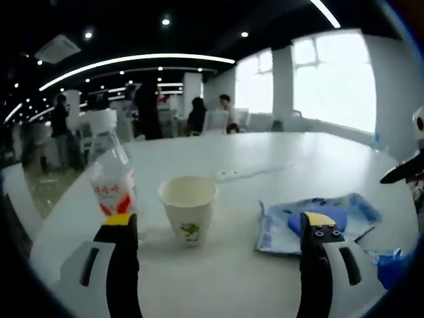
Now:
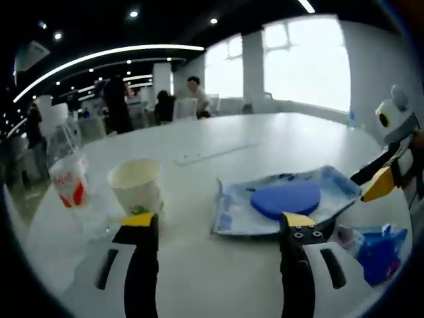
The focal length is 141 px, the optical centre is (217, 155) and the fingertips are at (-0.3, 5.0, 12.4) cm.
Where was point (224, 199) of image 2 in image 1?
[265, 220]
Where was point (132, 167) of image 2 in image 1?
[185, 185]
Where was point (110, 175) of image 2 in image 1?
[160, 190]
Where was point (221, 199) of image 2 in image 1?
[263, 219]
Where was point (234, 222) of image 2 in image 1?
[274, 241]
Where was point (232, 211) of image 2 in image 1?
[272, 231]
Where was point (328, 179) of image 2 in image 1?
[354, 206]
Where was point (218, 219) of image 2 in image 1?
[261, 238]
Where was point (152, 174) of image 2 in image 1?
[209, 196]
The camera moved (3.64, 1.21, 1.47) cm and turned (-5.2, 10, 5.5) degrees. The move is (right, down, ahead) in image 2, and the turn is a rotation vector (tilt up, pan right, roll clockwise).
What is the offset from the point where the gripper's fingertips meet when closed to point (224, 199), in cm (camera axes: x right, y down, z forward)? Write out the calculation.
Same point in image 1: (265, 220)
Lens distortion: too large to triangulate
Depth: about 18.6 cm
Right of the camera: about 0.9 cm
Down from the camera: about 6.1 cm
Offset = (right, down, depth) - fingertips = (0.9, 6.1, 18.6) - (-0.3, 5.0, 12.4) = (1.2, 1.1, 6.2) cm
If I closed now, would that point be between the fingertips? no
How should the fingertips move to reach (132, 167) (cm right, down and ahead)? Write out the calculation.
Same point in image 1: (185, 185)
Lens distortion: too large to triangulate
Depth: about 15.6 cm
Right of the camera: about -10.9 cm
Down from the camera: about 1.6 cm
Offset = (right, down, depth) - fingertips = (-10.9, 1.6, 15.6) - (-0.3, 5.0, 12.4) = (-10.6, -3.4, 3.2) cm
If I closed now, would that point be between the fingertips? no
